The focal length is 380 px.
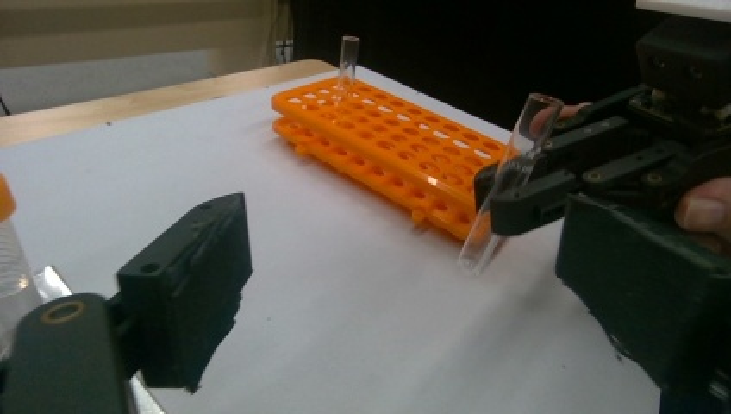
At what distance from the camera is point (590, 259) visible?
0.08 metres

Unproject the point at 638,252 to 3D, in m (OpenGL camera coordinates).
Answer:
(0.052, -0.009, -0.071)

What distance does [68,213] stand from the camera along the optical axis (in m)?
0.27

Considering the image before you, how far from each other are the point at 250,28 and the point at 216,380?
1803mm

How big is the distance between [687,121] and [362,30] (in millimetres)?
1320

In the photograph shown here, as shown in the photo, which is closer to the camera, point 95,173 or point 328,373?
point 328,373

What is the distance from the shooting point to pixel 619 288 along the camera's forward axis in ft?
0.25

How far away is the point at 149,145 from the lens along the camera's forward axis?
0.35 m

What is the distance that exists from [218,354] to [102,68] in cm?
196.1

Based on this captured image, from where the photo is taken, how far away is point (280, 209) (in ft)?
1.03

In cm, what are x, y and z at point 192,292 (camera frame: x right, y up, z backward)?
(-3.3, -1.6, -7.1)

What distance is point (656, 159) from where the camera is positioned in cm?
16.4

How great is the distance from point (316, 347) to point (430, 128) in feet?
0.78

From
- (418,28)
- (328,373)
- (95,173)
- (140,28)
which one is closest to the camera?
(328,373)

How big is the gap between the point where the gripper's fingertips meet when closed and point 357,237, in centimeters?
19.2

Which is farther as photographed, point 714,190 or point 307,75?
point 307,75

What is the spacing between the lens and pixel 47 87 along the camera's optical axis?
1518 millimetres

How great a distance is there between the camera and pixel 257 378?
0.20 metres

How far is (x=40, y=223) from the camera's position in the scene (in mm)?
259

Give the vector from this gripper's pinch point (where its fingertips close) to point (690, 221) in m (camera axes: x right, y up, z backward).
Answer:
(0.123, 0.001, -0.038)

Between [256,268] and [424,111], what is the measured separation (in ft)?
0.80

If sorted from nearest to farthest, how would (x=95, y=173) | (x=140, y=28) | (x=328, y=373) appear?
1. (x=328, y=373)
2. (x=95, y=173)
3. (x=140, y=28)

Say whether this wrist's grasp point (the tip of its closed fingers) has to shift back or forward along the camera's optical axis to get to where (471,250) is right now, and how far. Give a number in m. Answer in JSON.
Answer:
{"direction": "forward", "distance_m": 0.081}

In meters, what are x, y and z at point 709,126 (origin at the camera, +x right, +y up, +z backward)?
(0.156, 0.036, -0.169)

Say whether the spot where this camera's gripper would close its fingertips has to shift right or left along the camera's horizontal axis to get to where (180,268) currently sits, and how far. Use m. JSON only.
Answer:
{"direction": "left", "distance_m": 0.043}

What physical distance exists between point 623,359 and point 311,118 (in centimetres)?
30.9

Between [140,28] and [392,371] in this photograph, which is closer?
[392,371]
